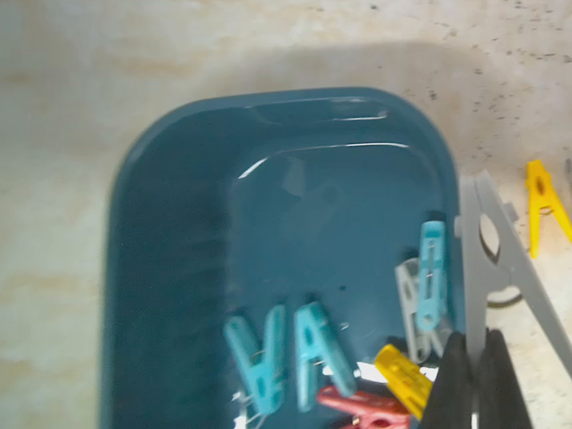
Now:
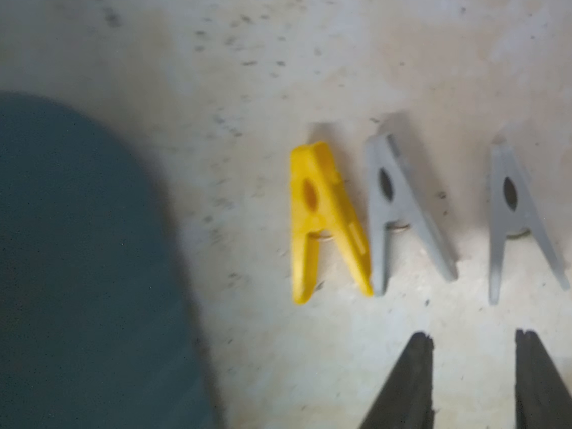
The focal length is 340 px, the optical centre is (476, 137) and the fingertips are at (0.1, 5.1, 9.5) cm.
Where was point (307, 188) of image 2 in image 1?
[538, 181]
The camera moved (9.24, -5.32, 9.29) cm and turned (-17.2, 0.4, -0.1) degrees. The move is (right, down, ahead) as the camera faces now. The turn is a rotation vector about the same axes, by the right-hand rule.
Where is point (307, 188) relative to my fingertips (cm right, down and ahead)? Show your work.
In image 1: (538, 181)
Lens distortion: small
Without the rotation = (538, 181) rotated by (17.2, -0.4, 0.1) degrees = (536, 78)
Disparity in x = 536 - 307 = 229 px
Pixels from centre = 536 - 476 = 60 px
Depth = (focal length * move right - pixels from centre * move ahead) / disparity = (340 * 9.24 - 60 * 9.29) / 229 = (3141.6 - 557.4) / 229 = 2584.2 / 229 = 11.3 cm
Right of the camera ~ -5.6 cm
Down from the camera ~ 1.5 cm
Offset = (right, down, depth) - fingertips = (-5.6, 1.5, 11.3) - (0.1, 5.1, 9.5) = (-5.7, -3.6, 1.8) cm
Is that point where the fingertips would close? no
